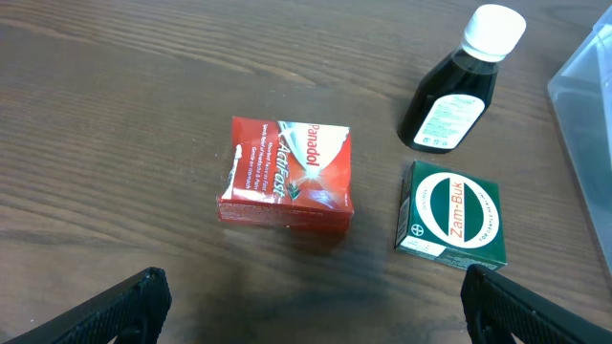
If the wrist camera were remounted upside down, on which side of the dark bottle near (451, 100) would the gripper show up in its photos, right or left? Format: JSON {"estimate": "right"}
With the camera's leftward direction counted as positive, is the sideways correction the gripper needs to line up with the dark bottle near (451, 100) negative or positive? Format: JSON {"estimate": "negative"}
